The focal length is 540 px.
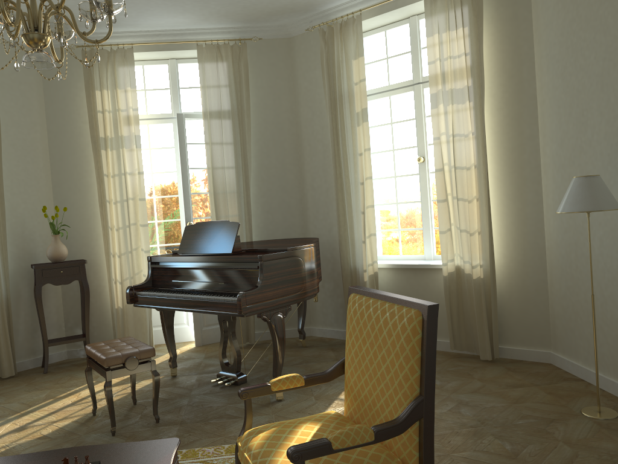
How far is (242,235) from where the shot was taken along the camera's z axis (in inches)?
239

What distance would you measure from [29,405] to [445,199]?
4.06 m

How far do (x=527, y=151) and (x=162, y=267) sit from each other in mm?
3388

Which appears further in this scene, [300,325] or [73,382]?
[300,325]

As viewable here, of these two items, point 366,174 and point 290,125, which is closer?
point 366,174

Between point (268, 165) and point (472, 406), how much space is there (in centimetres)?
357

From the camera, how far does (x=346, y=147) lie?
18.6ft

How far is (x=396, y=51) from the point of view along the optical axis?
5.71m

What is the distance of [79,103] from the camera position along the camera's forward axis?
601 cm

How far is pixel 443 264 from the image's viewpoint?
500 cm

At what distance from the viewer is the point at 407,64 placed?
564cm

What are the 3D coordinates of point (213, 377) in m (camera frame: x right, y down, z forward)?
(-0.88, 1.34, 4.94)

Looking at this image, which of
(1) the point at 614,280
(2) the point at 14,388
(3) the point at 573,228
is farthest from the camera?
(2) the point at 14,388

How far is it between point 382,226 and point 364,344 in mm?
3816

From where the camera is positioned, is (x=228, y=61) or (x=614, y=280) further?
(x=228, y=61)

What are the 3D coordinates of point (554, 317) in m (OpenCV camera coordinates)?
(2.08, 0.72, 4.53)

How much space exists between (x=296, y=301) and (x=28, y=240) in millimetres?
3313

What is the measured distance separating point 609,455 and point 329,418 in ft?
5.77

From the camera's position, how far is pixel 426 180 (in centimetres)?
557

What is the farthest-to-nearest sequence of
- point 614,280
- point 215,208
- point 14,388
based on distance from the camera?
point 215,208 → point 14,388 → point 614,280

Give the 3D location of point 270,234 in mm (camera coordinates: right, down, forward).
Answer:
(-448, 32, 6257)

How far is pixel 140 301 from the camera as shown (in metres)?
4.72

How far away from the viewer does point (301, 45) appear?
612cm
